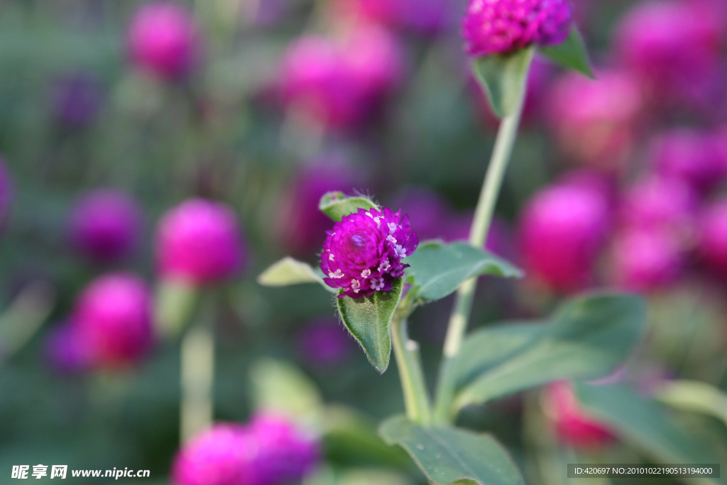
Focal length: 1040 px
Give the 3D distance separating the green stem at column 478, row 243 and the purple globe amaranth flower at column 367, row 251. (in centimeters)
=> 5.2 centimeters
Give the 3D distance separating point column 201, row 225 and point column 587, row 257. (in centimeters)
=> 14.5 centimeters
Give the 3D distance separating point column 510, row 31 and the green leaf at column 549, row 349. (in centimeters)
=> 8.0 centimeters
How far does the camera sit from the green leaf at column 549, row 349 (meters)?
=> 0.261 meters
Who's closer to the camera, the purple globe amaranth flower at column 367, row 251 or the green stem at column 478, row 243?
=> the purple globe amaranth flower
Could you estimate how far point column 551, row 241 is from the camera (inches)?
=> 15.1 inches
